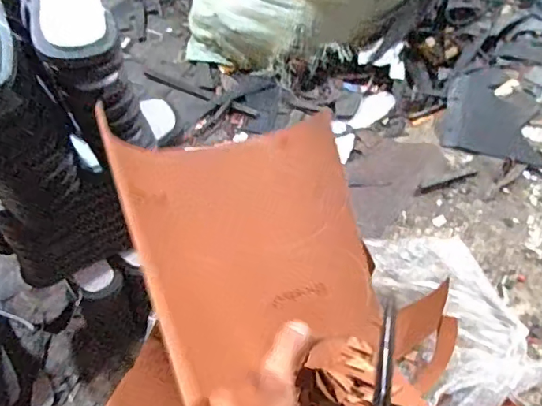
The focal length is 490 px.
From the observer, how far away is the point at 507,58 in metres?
1.008

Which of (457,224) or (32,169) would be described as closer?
(32,169)

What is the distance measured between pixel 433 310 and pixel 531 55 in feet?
2.021

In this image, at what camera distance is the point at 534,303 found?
2.351 ft

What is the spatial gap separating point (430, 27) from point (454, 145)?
30.4 cm

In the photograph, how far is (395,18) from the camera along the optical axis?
0.979 meters

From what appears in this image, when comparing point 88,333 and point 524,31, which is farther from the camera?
point 524,31

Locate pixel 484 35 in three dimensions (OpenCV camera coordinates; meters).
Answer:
(0.405, -0.316, 1.012)

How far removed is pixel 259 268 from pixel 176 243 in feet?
0.252

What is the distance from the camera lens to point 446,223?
0.787m

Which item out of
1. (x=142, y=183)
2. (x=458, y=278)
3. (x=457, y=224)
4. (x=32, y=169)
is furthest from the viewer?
(x=457, y=224)

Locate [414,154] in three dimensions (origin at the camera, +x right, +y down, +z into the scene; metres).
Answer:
(0.245, -0.081, 0.886)

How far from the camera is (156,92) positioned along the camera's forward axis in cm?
102.5

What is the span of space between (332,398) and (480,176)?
1.484 feet

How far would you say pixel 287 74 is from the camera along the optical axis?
1.026 meters

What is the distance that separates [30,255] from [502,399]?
0.555 m

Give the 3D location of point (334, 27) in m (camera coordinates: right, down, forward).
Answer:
(0.115, -0.327, 0.979)

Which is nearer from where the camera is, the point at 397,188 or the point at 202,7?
the point at 397,188

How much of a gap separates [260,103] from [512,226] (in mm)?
507

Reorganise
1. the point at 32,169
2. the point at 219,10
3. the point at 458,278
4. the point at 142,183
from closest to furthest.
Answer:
the point at 142,183
the point at 32,169
the point at 458,278
the point at 219,10

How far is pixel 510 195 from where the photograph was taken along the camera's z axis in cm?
81.7

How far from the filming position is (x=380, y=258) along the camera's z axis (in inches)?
27.43

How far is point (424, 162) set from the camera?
2.830ft
